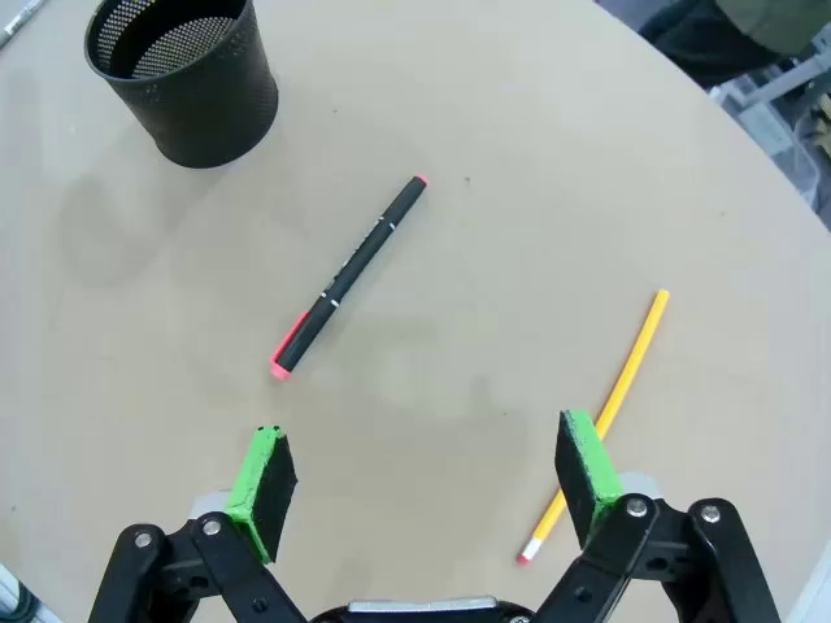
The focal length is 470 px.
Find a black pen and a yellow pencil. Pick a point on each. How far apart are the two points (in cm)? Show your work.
Black pen: pixel (309, 323), depth ≈ 23.6 cm
Yellow pencil: pixel (625, 382), depth ≈ 25.7 cm
Difference in the image plane ≈ 17.9 cm
Depth difference = 25.7 - 23.6 = 2.1 cm
Distance = sqrt(difference in the image plane^2 + depth difference^2) = sqrt(17.9^2 + 2.1^2) = 18.0 cm
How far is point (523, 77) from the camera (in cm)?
27.3
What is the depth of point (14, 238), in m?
0.219
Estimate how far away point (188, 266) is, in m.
0.236
